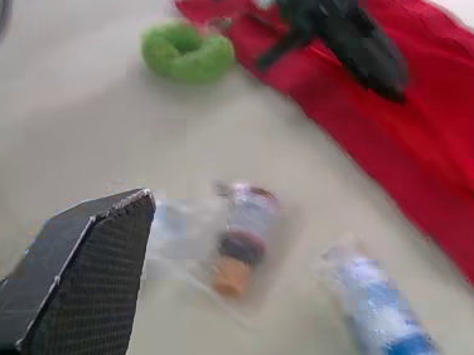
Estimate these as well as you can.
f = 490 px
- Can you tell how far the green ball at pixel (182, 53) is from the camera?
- around 40.1 cm
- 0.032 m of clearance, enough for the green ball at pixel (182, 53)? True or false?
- false
